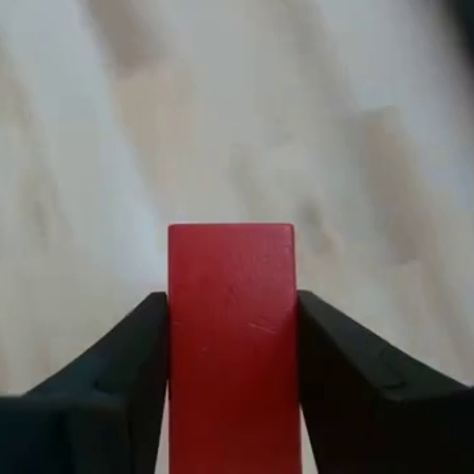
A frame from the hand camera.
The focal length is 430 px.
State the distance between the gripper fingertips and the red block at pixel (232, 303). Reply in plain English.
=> That's about 1.5 cm.
